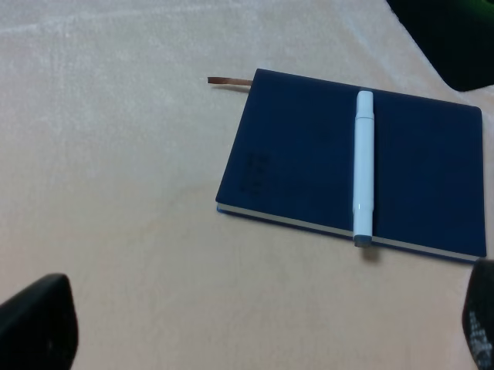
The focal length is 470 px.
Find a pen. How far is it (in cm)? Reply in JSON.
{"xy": [364, 117], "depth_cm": 40.1}
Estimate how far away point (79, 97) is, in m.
0.442
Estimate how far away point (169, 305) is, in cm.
34.0
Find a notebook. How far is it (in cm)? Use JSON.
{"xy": [289, 175], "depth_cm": 38.3}
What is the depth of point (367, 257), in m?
0.362
